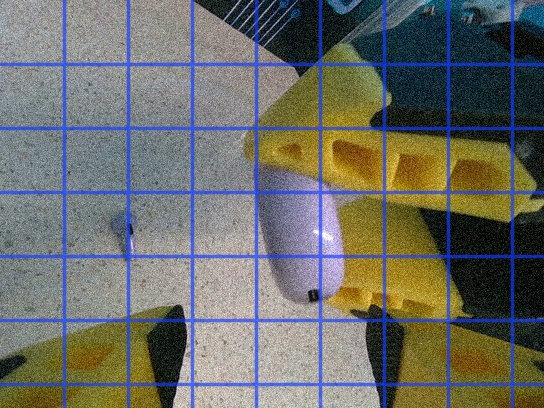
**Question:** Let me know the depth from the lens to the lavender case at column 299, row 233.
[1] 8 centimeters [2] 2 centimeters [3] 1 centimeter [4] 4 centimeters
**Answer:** 1

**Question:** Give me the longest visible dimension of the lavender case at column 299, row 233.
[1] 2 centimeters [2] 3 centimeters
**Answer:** 2

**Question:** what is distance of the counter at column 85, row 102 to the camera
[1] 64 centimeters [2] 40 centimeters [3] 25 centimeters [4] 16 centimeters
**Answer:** 3

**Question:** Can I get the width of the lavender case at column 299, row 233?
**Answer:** 2 centimeters

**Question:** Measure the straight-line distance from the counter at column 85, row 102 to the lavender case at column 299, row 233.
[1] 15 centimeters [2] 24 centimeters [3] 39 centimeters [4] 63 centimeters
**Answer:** 2

